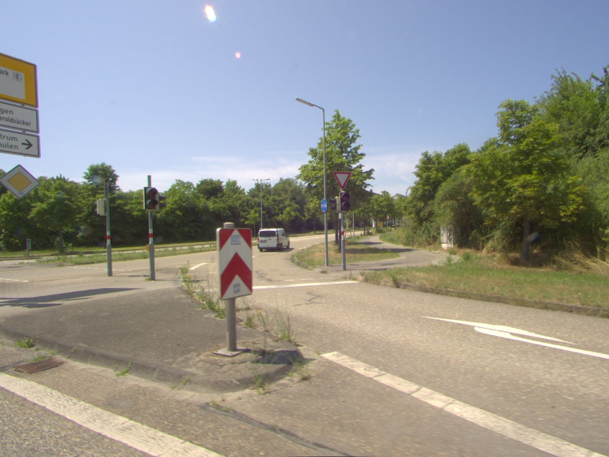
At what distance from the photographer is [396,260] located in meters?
18.5

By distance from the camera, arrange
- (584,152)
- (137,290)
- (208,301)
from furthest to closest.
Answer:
(584,152), (137,290), (208,301)

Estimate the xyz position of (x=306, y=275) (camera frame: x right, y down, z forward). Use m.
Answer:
(0.11, 1.74, 14.47)

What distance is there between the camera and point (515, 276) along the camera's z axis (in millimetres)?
10761

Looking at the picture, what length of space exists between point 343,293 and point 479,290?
339 cm

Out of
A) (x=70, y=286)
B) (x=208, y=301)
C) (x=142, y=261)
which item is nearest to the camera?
(x=208, y=301)

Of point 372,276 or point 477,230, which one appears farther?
point 477,230

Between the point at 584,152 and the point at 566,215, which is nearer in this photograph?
the point at 566,215

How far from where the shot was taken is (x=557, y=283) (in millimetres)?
9185

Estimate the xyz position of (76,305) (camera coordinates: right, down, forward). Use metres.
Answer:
(-4.70, 1.53, 8.03)

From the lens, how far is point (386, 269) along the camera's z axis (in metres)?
15.2

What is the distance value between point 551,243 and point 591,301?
10.7m

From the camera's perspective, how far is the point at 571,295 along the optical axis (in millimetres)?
7678

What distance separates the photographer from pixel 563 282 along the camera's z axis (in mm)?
9301

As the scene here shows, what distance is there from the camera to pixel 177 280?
1343cm

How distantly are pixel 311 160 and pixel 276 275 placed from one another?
12793mm

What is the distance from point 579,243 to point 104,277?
1794 cm

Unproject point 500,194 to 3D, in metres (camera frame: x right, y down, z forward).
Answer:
(8.23, -1.40, 15.19)

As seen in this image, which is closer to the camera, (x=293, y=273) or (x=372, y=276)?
(x=372, y=276)

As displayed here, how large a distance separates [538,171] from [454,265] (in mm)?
5072

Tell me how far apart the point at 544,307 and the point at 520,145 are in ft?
29.7

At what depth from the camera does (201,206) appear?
2536 inches

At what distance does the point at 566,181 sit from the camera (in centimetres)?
1340
